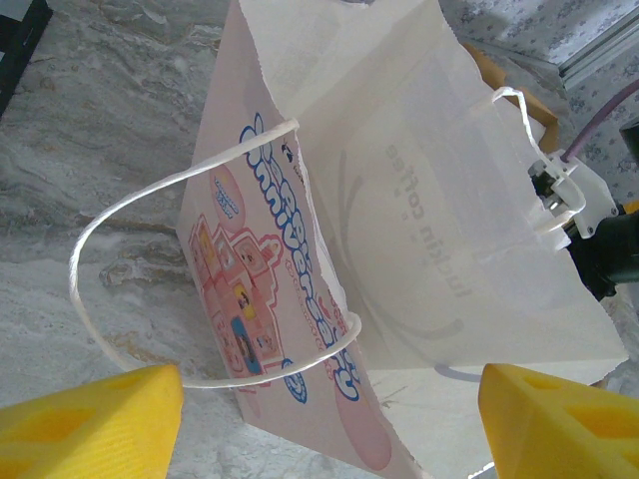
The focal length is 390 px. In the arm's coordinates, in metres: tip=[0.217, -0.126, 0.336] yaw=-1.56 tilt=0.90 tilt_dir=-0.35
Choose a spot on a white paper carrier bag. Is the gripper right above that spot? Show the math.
White paper carrier bag: pixel (399, 200)
Spot straight below the gripper: (192, 392)
Offset right in the image ≈ 0.102 m
Offset up in the image ≈ 0.124 m
Image right, in the arm's axes = (cos(yaw), sin(yaw)) = (cos(-1.56), sin(-1.56)) = (0.011, -1.000)
Image up, in the arm's axes = (-sin(yaw), cos(yaw)) = (1.000, 0.011)
Move = offset right · image right + offset up · image up = 0.102 · (0.011, -1.000) + 0.124 · (1.000, 0.011) = (0.125, -0.101) m
Goal = tip + move = (0.217, -0.126) + (0.125, -0.101) = (0.342, -0.227) m
Length of the move = √(0.125² + (-0.101)²) = 0.161 m
Lined up (within 0.02 m)? 0.161 ≥ 0.02, so no
